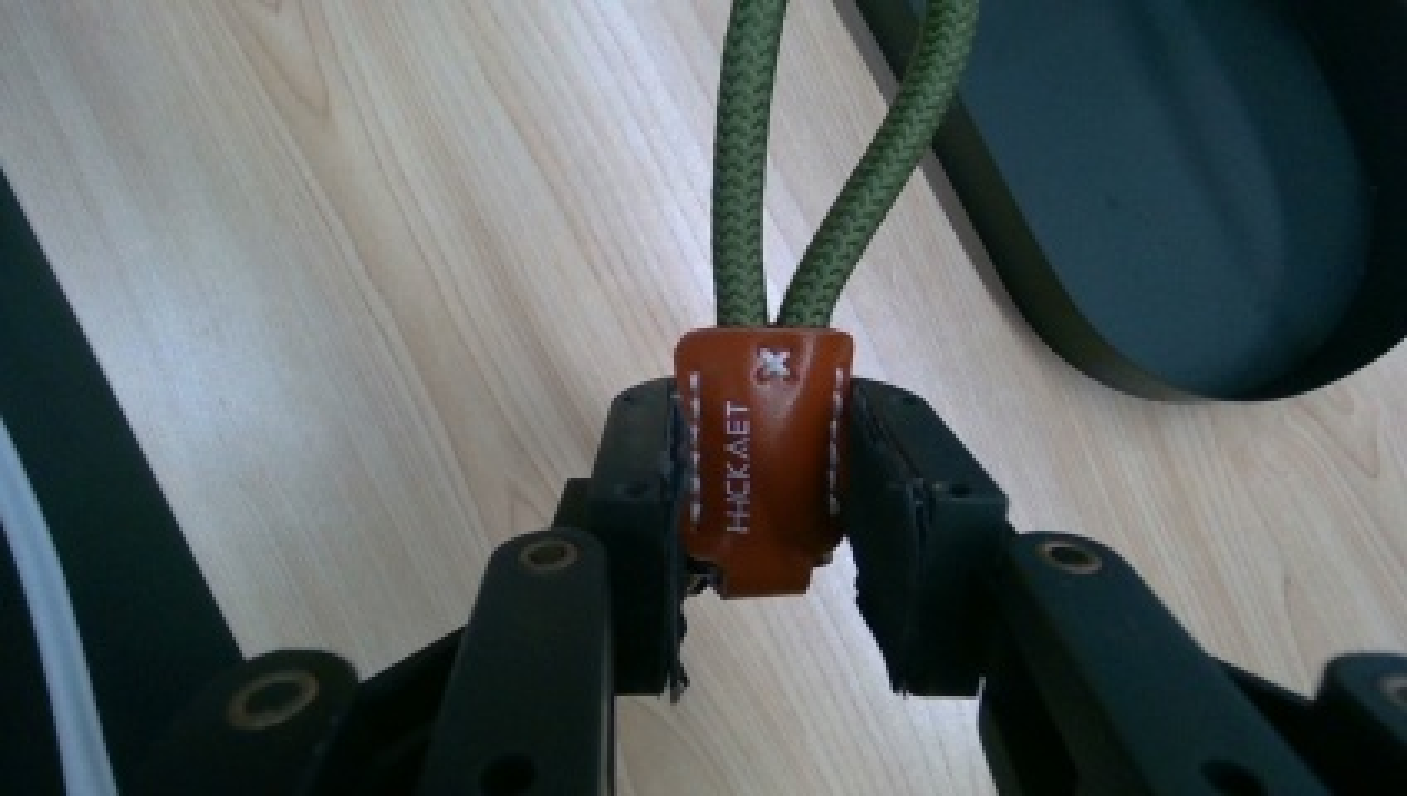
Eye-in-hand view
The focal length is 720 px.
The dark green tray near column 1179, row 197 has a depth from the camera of 263mm.
